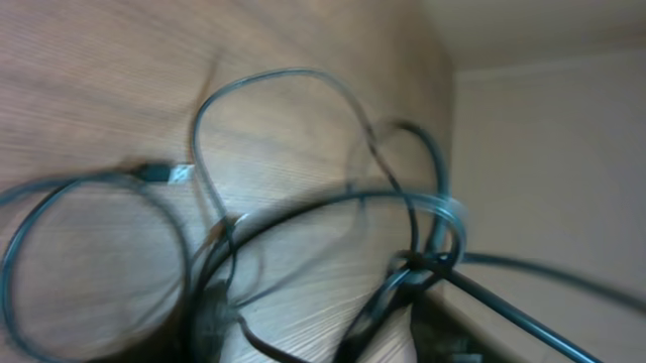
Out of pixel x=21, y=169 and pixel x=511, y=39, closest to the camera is pixel x=21, y=169.
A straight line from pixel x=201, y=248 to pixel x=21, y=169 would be 11.5cm long.
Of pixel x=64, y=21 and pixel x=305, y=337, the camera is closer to pixel x=64, y=21.
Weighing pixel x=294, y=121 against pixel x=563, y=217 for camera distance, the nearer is pixel x=294, y=121.
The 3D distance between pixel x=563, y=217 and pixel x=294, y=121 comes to 72.7cm.
